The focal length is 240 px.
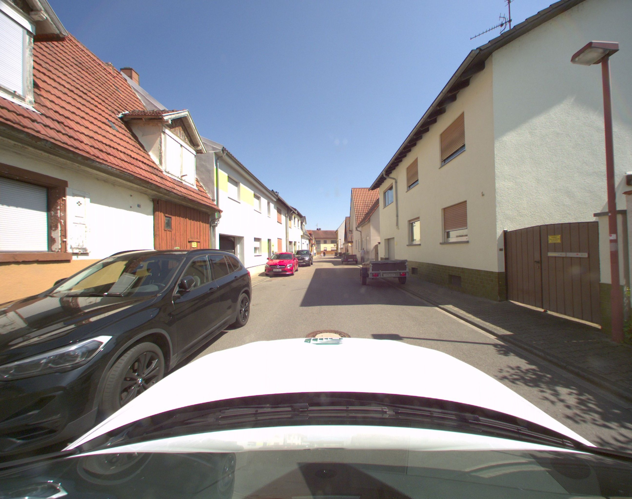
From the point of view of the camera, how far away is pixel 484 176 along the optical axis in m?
6.47

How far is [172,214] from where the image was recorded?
7565mm

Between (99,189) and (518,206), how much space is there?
9.99 metres

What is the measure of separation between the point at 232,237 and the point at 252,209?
8.31 feet

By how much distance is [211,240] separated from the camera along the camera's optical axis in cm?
1021

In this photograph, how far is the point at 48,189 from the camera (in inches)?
174

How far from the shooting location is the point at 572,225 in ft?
14.3

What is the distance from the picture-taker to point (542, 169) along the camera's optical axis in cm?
608

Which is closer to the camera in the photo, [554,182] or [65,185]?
[65,185]

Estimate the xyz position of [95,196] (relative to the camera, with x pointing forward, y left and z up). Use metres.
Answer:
(5.10, 4.85, 1.10)

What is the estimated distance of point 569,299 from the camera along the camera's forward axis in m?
4.46

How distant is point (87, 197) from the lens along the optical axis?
4.87 meters

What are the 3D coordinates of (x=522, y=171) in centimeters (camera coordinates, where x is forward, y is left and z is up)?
(608, -519, 195)

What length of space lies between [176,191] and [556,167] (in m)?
10.8

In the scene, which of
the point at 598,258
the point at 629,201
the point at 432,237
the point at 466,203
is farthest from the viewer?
the point at 432,237

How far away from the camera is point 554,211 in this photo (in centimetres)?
608

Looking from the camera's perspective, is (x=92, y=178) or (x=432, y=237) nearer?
(x=92, y=178)

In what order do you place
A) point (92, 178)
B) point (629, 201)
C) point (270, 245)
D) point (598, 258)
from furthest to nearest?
point (270, 245), point (92, 178), point (598, 258), point (629, 201)

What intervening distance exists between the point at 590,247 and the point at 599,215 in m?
0.63

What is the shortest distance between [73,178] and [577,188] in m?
11.5

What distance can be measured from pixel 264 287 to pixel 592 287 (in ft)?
30.4

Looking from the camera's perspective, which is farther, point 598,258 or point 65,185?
point 65,185

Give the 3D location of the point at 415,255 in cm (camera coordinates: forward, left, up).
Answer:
(1151, -462, -38)
